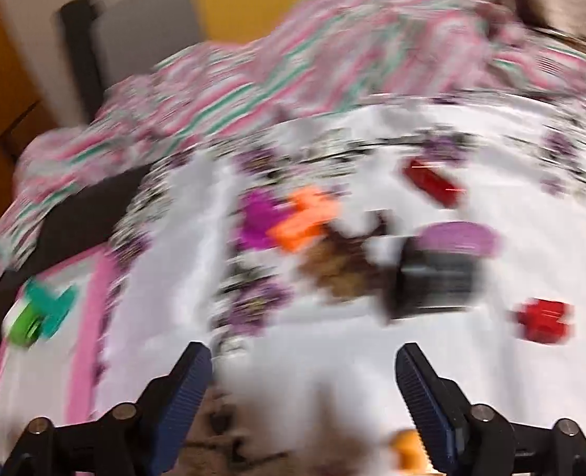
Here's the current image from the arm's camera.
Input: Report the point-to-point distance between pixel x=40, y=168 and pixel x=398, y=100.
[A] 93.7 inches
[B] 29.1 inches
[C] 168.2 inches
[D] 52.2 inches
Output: [B] 29.1 inches
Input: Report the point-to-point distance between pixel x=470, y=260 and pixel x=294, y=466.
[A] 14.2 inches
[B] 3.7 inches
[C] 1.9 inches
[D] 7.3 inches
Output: [D] 7.3 inches
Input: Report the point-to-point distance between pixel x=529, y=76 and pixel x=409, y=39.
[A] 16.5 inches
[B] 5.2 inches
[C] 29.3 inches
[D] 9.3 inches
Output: [D] 9.3 inches
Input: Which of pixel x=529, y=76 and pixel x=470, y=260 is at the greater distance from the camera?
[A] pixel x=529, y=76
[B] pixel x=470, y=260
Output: [A] pixel x=529, y=76
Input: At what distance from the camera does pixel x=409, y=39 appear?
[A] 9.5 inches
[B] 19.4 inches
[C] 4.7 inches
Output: [B] 19.4 inches
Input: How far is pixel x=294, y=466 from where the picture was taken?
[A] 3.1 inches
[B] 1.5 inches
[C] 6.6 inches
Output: [C] 6.6 inches
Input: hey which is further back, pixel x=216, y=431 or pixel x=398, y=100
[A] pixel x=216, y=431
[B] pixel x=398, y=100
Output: [B] pixel x=398, y=100
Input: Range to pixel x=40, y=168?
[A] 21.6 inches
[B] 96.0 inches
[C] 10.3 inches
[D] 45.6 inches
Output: [A] 21.6 inches
